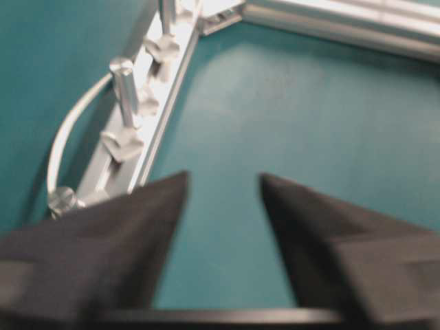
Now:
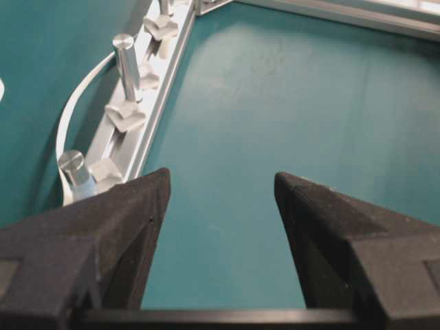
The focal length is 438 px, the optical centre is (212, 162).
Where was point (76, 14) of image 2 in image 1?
[74, 33]
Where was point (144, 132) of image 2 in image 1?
[143, 160]
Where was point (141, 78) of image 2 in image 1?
[141, 103]
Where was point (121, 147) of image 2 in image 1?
[117, 177]
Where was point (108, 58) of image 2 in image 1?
[105, 80]
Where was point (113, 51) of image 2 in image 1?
[110, 74]
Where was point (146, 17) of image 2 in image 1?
[146, 38]
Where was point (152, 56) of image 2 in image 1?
[152, 78]
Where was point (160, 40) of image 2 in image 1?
[161, 62]
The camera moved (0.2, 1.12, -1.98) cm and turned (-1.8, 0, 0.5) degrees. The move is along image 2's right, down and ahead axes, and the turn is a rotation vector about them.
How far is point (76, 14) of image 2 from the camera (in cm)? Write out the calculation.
In image 1: (74, 33)
Lens distortion: small
Without the rotation = (74, 33) rotated by (1.8, 0, -0.5) degrees = (71, 19)
Shift in x = 71 - 76 = -5 px, too small to triangulate
Depth ≈ 36.7 cm
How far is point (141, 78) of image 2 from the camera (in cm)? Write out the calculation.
In image 1: (141, 103)
Lens distortion: small
Without the rotation = (141, 103) rotated by (1.8, 0, -0.5) degrees = (140, 90)
Shift in y = 90 - 78 = 12 px
Pixels from centre = 90 - 162 = -72 px
Depth = (focal length × move down - pixels from centre × move ahead) / shift = (438 × 1.12 - (-72) × (-1.98)) / 12 = (490.56 - 142.56) / 12 = 348 / 12 = 29.0 cm
